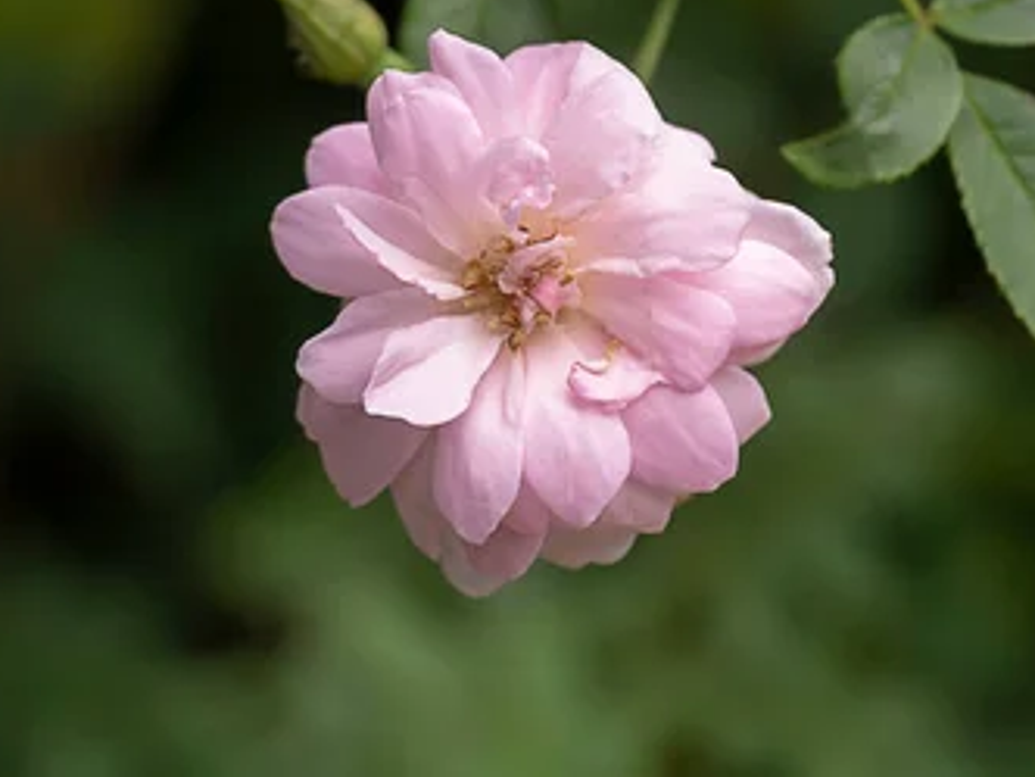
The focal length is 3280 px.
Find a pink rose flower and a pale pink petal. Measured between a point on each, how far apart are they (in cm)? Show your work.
Pink rose flower: at (537, 307), depth: about 30.9 cm
Pale pink petal: at (484, 454), depth: about 29.7 cm
Offset across the image: about 1.3 cm
Depth offset = 30.9 - 29.7 = 1.2 cm
Distance = sqrt(offset across the image^2 + depth offset^2) = sqrt(1.3^2 + 1.2^2) = 1.8 cm
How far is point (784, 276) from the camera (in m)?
0.30
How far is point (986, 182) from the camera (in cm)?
31.9
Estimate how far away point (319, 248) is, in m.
0.30
